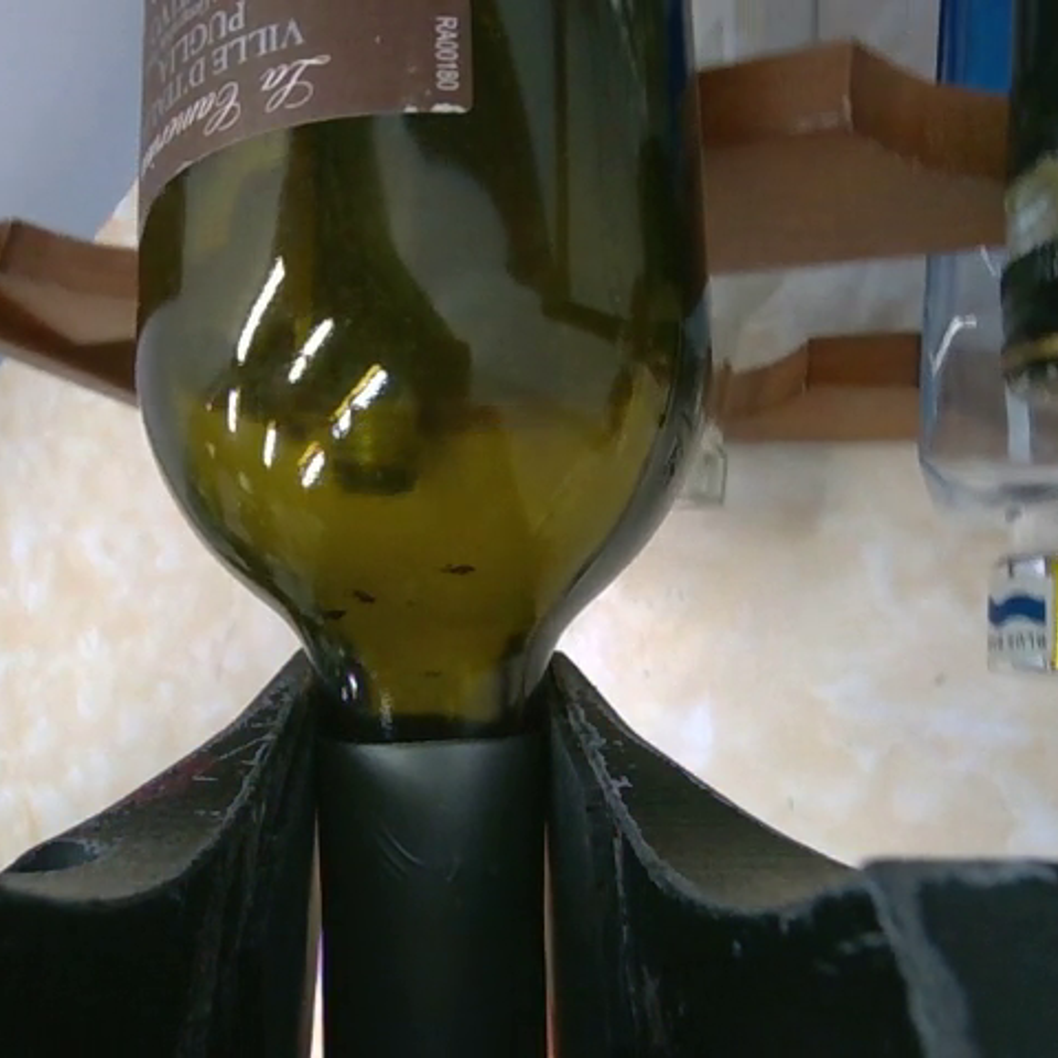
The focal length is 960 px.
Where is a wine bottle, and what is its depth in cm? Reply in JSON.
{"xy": [428, 347], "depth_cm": 9.7}
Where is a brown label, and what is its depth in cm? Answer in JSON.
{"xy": [261, 65], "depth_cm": 10.1}
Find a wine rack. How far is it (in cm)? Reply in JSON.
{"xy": [851, 148], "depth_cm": 14.5}
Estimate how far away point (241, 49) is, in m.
0.102
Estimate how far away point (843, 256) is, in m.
0.175
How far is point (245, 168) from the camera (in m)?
0.102
